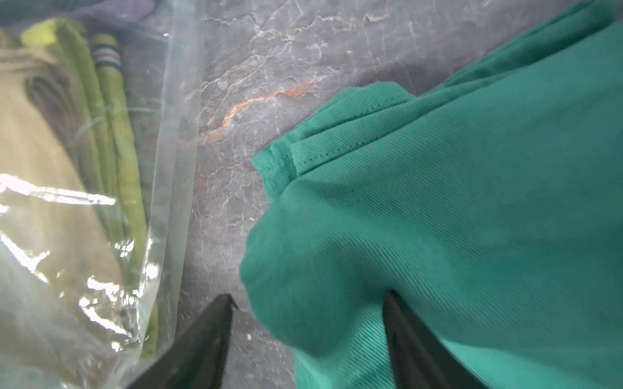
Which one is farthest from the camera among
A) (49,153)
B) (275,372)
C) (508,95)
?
(275,372)

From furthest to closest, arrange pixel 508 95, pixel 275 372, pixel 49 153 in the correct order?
pixel 275 372
pixel 49 153
pixel 508 95

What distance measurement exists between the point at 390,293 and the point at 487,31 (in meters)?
0.149

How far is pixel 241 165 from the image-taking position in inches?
7.01

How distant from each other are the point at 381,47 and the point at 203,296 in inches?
9.18

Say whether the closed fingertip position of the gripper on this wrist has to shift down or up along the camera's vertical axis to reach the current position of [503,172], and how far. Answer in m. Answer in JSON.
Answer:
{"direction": "up", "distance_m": 0.057}

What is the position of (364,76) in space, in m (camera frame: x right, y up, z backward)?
(0.039, 0.071, -0.148)

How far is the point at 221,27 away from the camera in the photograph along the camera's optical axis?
0.178 m

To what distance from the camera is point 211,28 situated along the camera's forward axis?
18.1 cm

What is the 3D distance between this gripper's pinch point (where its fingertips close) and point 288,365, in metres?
0.112

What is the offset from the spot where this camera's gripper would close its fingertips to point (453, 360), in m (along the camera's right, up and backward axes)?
(0.040, 0.006, 0.035)

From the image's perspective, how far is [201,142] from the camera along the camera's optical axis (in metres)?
0.188

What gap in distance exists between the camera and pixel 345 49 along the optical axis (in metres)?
0.151

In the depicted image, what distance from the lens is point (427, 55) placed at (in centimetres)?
13.6

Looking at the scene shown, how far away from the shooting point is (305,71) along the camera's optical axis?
159mm

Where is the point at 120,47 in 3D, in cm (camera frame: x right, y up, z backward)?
(-16.9, 11.9, -19.7)

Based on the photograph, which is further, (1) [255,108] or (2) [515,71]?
(1) [255,108]

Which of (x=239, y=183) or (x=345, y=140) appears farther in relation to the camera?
(x=239, y=183)

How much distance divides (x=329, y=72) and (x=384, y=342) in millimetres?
152

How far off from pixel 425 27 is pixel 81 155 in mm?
249

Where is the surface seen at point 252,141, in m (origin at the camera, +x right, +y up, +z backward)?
(-0.043, 0.035, -0.174)

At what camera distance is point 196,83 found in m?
0.187

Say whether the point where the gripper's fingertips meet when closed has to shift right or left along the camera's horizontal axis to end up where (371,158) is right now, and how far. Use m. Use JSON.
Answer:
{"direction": "right", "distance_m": 0.030}

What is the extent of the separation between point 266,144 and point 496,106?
13.7cm

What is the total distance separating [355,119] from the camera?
0.388 ft

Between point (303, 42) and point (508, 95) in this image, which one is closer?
point (508, 95)

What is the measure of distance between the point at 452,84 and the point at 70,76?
251mm
